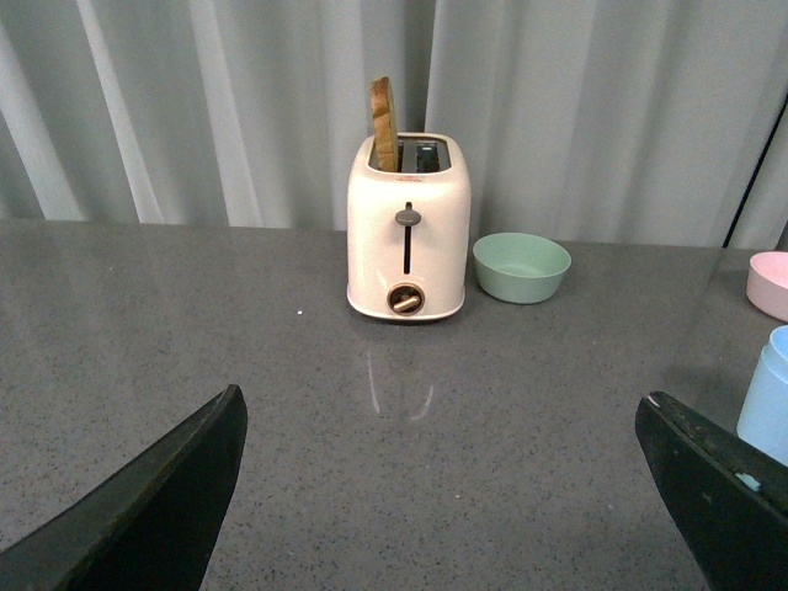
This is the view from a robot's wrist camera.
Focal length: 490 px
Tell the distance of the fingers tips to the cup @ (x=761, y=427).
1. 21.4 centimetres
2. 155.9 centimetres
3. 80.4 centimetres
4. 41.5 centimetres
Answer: 4.
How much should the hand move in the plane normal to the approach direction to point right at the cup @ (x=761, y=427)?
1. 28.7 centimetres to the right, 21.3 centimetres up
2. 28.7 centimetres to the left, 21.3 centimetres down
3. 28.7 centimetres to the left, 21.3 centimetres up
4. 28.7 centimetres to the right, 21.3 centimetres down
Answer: 4.
